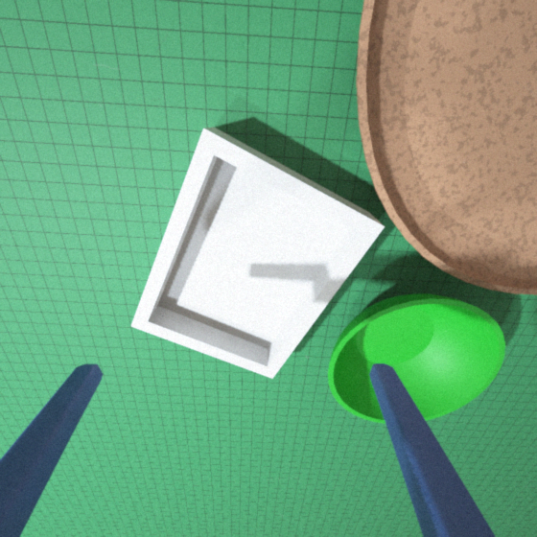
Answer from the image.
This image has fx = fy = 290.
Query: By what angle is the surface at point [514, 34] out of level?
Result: 0 degrees.
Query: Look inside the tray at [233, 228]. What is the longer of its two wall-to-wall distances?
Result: 10cm.
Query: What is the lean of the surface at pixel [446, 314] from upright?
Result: 43 degrees.
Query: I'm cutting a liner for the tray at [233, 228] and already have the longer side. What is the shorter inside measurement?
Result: 7cm.
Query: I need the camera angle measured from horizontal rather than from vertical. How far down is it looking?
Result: 62 degrees.
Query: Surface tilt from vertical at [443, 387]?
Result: 28 degrees.
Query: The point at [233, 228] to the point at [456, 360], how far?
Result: 16cm.
